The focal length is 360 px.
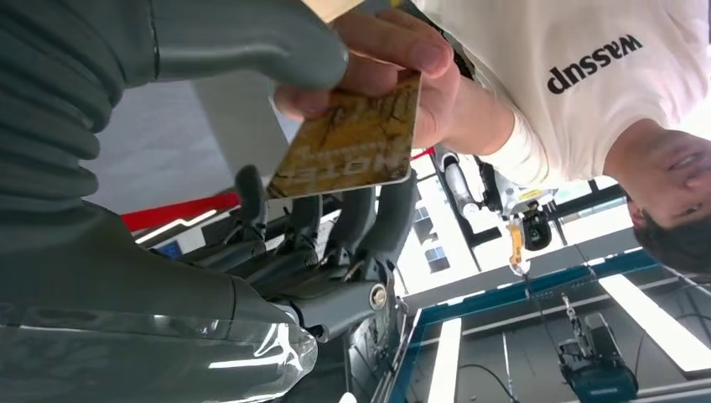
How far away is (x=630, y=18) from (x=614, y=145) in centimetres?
17.9

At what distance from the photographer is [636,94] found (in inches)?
20.60

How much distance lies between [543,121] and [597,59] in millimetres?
109

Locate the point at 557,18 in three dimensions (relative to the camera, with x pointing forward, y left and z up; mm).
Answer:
(517, -295, 272)

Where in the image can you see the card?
(352, 143)

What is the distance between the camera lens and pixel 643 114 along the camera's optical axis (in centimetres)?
52.9

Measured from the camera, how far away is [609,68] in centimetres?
51.9

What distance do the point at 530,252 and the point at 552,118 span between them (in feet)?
3.276

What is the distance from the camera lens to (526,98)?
21.61 inches

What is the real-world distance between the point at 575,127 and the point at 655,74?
0.125 metres

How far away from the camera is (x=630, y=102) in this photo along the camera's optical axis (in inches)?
20.71

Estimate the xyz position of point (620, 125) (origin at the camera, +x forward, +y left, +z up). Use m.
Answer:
(0.537, -0.399, 0.121)

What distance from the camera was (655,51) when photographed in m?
0.514

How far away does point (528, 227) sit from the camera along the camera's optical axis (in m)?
1.397

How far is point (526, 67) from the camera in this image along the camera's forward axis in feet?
1.759
